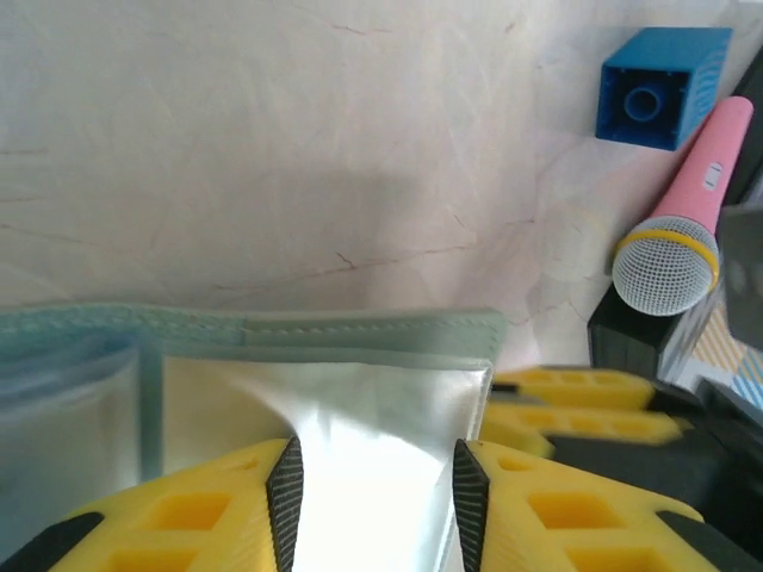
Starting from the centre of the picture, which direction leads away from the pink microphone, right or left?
left
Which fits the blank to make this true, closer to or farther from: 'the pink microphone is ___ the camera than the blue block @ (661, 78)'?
farther from
